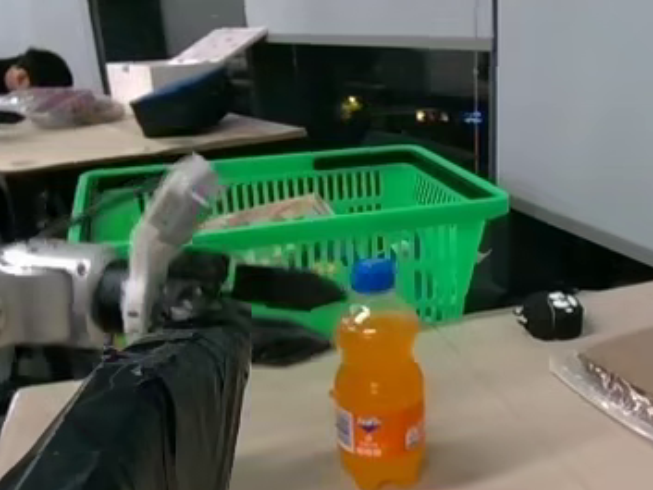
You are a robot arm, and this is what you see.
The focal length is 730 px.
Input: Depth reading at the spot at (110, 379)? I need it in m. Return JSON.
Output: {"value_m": 0.079}
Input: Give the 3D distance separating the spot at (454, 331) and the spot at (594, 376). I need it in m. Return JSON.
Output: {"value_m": 0.172}
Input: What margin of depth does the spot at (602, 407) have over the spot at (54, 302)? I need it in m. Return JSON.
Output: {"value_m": 0.092}
